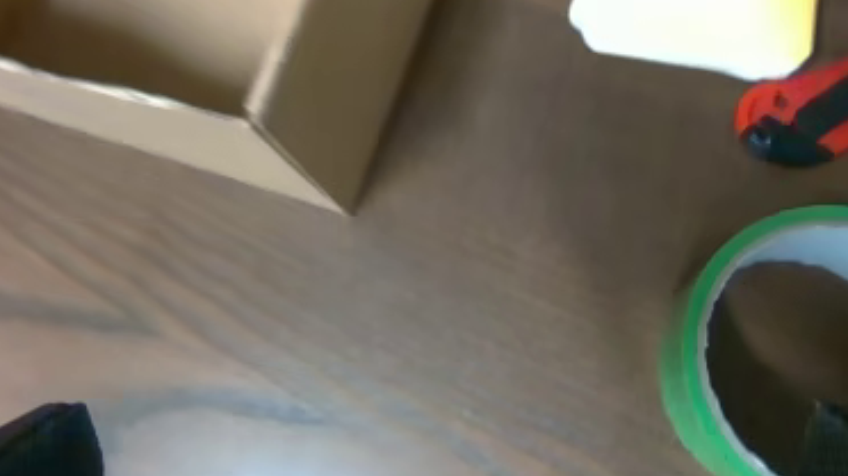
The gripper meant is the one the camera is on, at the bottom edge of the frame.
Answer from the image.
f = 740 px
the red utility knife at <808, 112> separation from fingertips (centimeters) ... 23
